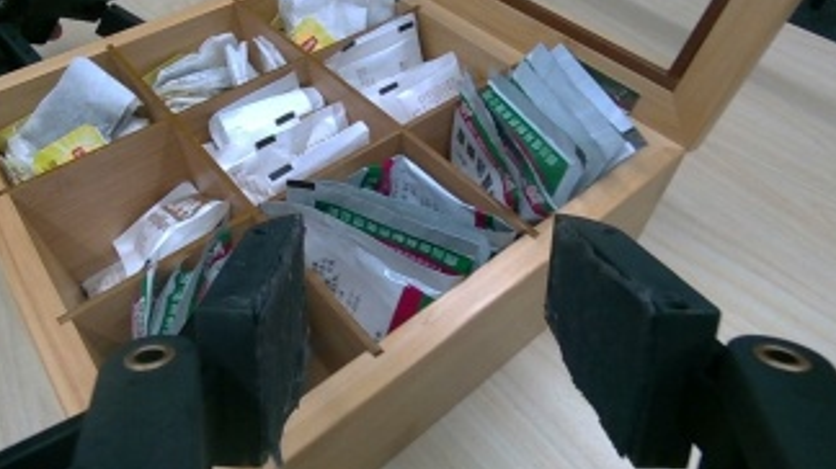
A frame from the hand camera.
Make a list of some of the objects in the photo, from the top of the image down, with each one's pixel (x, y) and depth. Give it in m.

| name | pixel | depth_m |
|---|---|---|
| white paper packet | [393, 47] | 0.286 |
| white paper packet | [432, 83] | 0.276 |
| white paper packet | [233, 124] | 0.250 |
| white paper packet | [269, 171] | 0.235 |
| white paper packet | [181, 217] | 0.222 |

